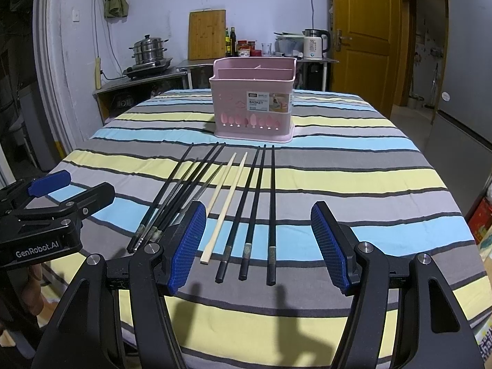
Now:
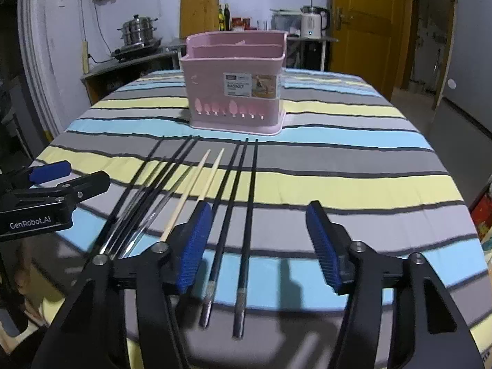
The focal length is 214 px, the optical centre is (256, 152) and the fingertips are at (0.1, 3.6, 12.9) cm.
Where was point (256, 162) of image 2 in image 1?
[274, 161]
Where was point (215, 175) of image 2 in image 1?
[242, 171]
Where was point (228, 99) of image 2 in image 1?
[249, 112]
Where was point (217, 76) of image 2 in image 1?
[241, 94]
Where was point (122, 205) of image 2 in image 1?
[163, 195]
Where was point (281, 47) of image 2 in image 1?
[292, 71]
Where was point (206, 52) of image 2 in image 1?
[230, 74]
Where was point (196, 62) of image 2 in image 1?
[222, 81]
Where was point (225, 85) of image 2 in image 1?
[247, 101]
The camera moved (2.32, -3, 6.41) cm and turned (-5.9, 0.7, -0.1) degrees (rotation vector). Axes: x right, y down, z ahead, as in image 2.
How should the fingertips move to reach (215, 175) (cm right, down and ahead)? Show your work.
Match in image 1: (242, 171)
Lens distortion: small
Corrected for the turn = (242, 171) rotated by (5.9, -0.7, 0.1) degrees = (239, 149)
Parallax in y = 149 - 175 = -26 px
Pixels from centre = 149 - 152 = -3 px
Depth = (focal length * move down - pixels from centre * move ahead) / parallax = (214 * (-3) - (-3) * 6.41) / (-26) = (-642 - (-19.23)) / (-26) = -622.77 / (-26) = 24.0 cm
Right of the camera: about -4.8 cm
Down from the camera: about 2.7 cm
From the fingertips = (right, down, depth) - fingertips = (-4.8, 2.7, 24.0) - (0.1, 3.6, 12.9) = (-4.9, -0.9, 11.1) cm
Between the fingers? no
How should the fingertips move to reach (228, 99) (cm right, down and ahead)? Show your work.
Match in image 1: (249, 112)
Lens distortion: too large to triangulate
Depth by eye: about 28.6 cm
Right of the camera: about -3.9 cm
Down from the camera: about -7.3 cm
From the fingertips = (right, down, depth) - fingertips = (-3.9, -7.3, 28.6) - (0.1, 3.6, 12.9) = (-4.0, -10.9, 15.7) cm
Between the fingers? no
